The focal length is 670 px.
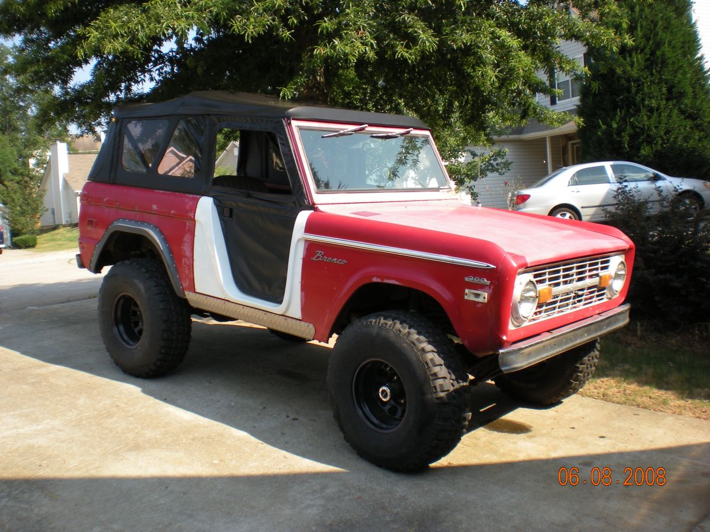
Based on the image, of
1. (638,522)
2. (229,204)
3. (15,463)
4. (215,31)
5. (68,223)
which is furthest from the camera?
(68,223)

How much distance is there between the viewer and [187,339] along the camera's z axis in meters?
5.34

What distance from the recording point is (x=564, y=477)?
377 cm

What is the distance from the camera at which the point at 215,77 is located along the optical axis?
7.93m

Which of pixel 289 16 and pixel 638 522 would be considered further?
pixel 289 16

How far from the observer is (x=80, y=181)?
41.5 m

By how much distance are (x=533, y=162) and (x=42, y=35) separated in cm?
2129

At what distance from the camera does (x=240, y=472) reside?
3.83 metres

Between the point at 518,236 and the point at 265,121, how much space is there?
197cm

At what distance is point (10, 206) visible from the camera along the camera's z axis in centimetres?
3231

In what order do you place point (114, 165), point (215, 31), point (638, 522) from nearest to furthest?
point (638, 522) → point (114, 165) → point (215, 31)

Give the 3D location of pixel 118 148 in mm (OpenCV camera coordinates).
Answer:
(-2064, -1031, 5824)

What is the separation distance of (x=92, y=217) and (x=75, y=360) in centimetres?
137

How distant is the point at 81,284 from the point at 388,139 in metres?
8.54

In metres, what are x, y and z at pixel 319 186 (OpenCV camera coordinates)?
(-0.24, -0.54, 4.54)

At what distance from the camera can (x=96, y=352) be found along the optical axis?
21.3 ft

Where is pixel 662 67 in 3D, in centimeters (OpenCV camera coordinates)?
(672, -434, 1455)

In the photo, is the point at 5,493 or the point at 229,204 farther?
the point at 229,204

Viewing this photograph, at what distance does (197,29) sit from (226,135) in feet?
4.85

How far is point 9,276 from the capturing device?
14.6 meters

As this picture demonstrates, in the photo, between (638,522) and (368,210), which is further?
(368,210)

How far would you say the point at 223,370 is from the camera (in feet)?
19.2

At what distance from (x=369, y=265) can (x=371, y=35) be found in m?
3.19
